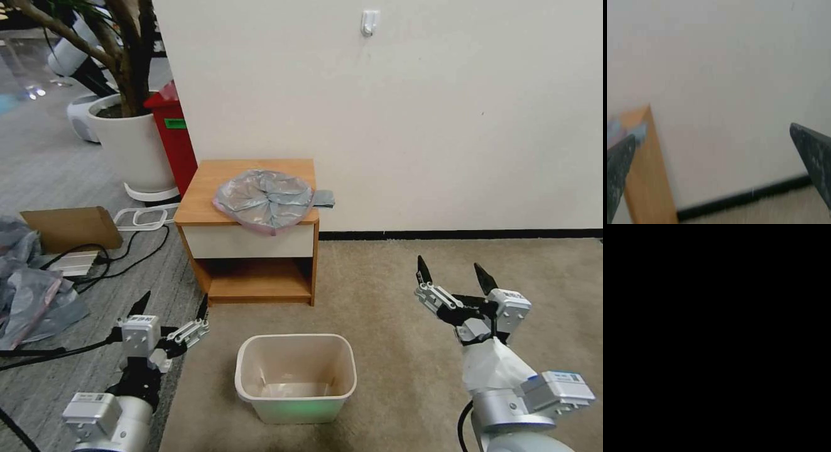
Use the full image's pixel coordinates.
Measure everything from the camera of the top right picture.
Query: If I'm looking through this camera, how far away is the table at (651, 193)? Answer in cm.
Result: 52.0 centimeters
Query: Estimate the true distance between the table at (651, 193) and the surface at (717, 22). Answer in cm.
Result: 47.1 centimeters
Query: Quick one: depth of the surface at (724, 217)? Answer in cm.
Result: 83.3 centimeters
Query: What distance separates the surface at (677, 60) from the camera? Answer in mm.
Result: 687 millimeters
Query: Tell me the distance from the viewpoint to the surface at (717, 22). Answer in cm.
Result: 67.5 centimeters
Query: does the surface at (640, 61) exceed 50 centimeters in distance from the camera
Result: Yes
